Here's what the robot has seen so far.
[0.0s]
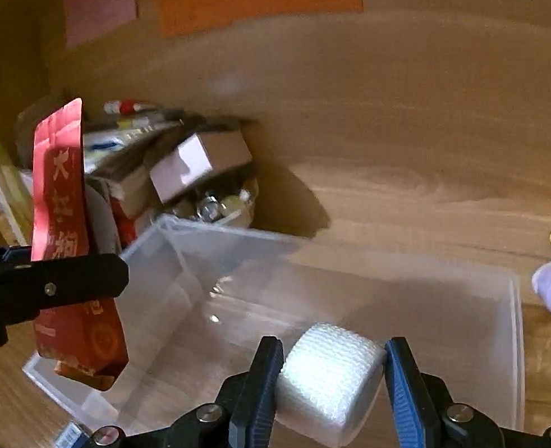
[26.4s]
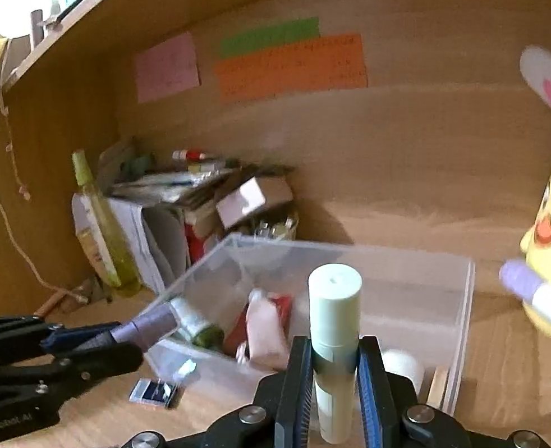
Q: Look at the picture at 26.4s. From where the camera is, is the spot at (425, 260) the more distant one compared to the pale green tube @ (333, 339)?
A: Yes
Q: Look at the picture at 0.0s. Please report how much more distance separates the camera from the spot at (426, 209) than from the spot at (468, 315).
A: 10.8 cm
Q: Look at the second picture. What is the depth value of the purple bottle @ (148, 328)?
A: 19.7 cm
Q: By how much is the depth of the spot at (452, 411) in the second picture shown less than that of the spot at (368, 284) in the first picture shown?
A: 7.1 cm
